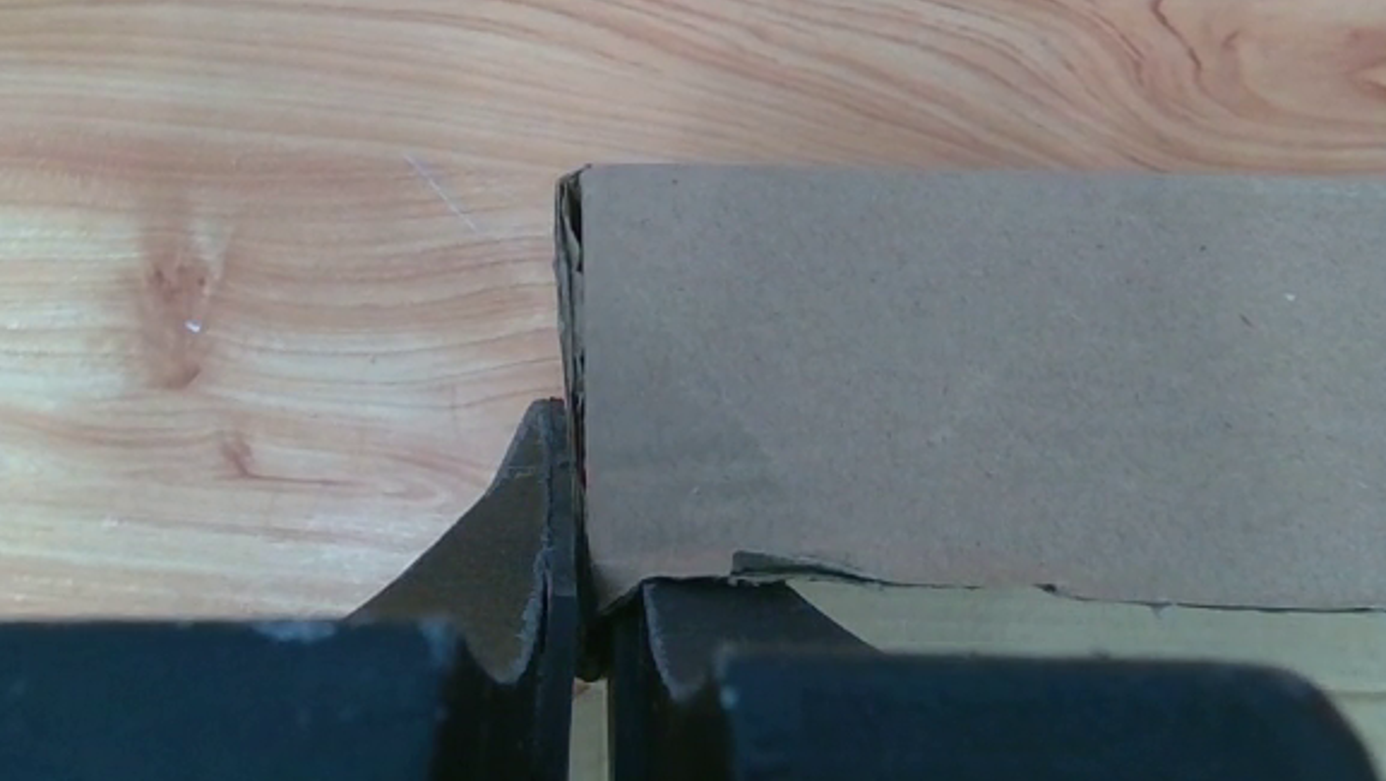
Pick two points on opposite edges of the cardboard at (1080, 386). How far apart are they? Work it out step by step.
Actual span ≈ 4.3 cm
Edges: (1078, 594), (1084, 176)
Span in the image = √((1084 - 1078)² + (594 - 176)²) = 418 px
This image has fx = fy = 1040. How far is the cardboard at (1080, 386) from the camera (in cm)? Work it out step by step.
Depth = focal length × actual span / span in the image = 1040 × 4.3 / 418 = 10.7 cm
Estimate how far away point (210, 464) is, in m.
0.194
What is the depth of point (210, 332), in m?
0.198
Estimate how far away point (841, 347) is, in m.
0.102
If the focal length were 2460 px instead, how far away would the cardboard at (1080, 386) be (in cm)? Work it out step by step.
Depth = focal length × actual span / span in the image = 2460 × 4.3 / 418 = 25.3 cm
